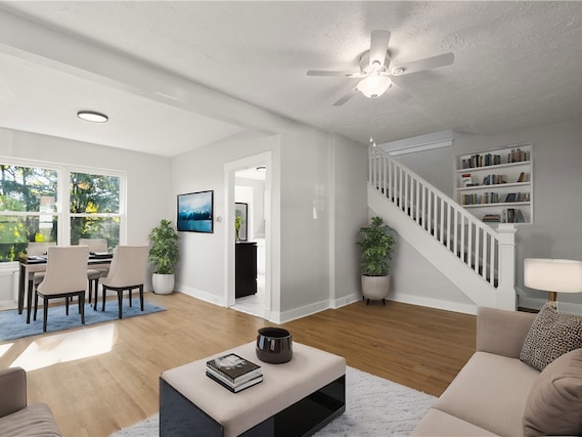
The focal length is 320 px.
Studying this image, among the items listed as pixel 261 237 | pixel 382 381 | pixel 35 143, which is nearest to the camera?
pixel 382 381

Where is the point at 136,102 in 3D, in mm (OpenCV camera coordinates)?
(-1691, -1263, 3431)

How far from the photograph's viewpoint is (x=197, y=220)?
533 centimetres

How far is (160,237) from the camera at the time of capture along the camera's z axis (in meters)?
5.52

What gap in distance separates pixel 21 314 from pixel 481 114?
6399 millimetres

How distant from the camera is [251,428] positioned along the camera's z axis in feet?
4.67

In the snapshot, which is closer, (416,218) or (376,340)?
(376,340)

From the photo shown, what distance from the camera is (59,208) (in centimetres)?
495

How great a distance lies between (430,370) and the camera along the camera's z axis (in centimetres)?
268

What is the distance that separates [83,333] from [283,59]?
3.55 meters

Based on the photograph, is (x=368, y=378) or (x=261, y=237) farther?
(x=261, y=237)

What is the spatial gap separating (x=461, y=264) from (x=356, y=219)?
1.60 m

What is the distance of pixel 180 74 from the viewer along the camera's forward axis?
279 centimetres

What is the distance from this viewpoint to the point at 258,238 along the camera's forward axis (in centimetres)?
808

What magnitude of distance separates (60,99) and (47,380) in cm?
274

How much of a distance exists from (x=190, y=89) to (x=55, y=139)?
332cm

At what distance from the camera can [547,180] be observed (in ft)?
15.1

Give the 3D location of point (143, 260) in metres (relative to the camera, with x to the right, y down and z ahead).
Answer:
(-2.07, 0.59, 4.40)

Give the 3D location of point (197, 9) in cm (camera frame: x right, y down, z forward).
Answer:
(-58, -130, 197)

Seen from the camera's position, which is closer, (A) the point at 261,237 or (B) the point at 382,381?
(B) the point at 382,381

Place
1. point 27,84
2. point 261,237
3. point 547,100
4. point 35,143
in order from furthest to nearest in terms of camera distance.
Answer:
point 261,237, point 35,143, point 547,100, point 27,84

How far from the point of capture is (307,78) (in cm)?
291

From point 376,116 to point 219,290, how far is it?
10.9 ft
